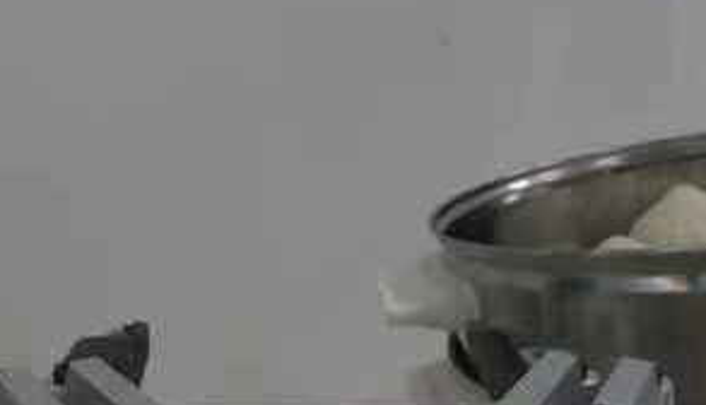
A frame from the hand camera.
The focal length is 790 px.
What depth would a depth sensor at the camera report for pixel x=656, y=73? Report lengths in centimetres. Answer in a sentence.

The camera depth at pixel x=656, y=73 is 73.7cm.

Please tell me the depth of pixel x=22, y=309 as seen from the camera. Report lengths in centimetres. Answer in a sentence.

The photo places pixel x=22, y=309 at a depth of 72.4cm.

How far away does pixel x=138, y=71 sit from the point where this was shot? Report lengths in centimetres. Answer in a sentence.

The camera is separated from pixel x=138, y=71 by 70.0cm.

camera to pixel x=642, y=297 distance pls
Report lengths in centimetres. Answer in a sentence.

The distance from the camera to pixel x=642, y=297 is 31.7cm.

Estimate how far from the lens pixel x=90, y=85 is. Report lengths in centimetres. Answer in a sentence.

Seen from the camera, pixel x=90, y=85 lies at a depth of 69.9cm.

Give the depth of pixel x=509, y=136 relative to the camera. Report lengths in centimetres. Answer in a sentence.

Along the camera's viewing axis, pixel x=509, y=136 is 73.5cm out.

